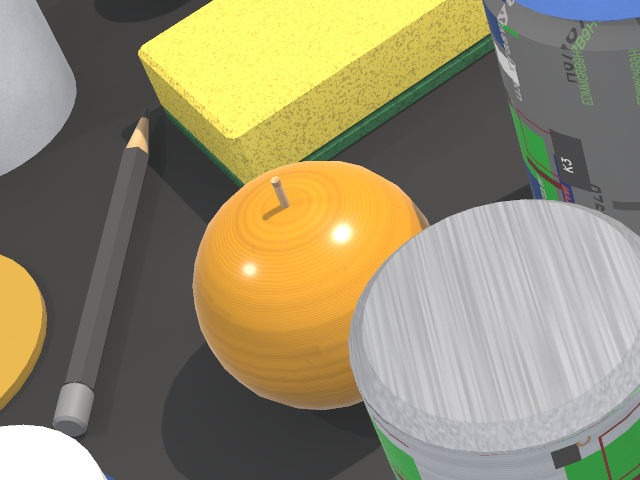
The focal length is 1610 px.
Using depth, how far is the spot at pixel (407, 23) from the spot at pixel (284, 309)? ~14.6 centimetres
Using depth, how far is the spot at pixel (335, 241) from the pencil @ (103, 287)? ~11.9 centimetres
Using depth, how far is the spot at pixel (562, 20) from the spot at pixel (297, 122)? ~15.1 centimetres
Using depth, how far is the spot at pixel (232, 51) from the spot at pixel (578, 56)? ~18.0 centimetres
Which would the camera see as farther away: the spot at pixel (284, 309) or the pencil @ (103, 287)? The pencil @ (103, 287)
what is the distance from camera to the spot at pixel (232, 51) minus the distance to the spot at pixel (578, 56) ~15.2 centimetres
